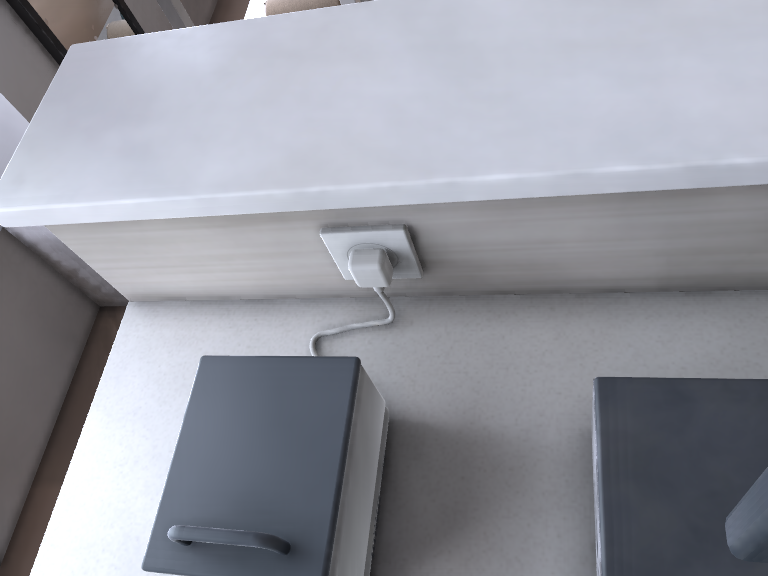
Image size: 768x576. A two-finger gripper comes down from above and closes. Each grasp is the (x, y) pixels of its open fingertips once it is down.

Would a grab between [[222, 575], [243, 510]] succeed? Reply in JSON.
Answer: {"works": true}

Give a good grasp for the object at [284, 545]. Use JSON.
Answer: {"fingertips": [[228, 565], [238, 519]]}

